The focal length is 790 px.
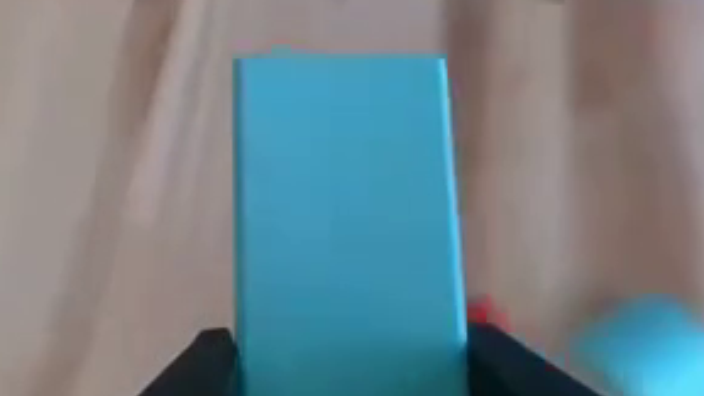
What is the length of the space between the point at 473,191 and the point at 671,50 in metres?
0.098

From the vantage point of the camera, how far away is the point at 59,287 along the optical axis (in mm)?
212

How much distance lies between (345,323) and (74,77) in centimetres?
18.2

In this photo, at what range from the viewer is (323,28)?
0.269 m

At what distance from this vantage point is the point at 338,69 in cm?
10.1

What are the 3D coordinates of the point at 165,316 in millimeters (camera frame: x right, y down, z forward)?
(-52, 33, 214)

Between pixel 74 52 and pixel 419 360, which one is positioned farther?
pixel 74 52

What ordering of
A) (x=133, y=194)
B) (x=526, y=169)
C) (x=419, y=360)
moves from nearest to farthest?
(x=419, y=360) < (x=133, y=194) < (x=526, y=169)

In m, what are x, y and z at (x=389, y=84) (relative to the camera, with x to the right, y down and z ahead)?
(0.004, -0.014, 0.101)

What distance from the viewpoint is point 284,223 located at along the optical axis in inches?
3.77

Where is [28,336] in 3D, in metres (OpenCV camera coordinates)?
(-0.087, 0.037, 0.204)

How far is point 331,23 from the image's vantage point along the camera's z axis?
10.65 inches

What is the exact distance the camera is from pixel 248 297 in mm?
93

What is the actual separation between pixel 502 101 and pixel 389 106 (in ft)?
0.570

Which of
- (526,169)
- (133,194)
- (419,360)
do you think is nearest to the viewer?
(419,360)

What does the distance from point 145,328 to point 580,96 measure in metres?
0.162

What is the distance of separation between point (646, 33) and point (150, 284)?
194 millimetres

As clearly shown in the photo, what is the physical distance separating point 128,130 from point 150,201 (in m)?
0.025

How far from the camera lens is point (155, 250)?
222 millimetres

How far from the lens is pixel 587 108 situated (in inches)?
10.73

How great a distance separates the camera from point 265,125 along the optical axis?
9.9 cm

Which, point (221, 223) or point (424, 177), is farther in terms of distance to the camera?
point (221, 223)
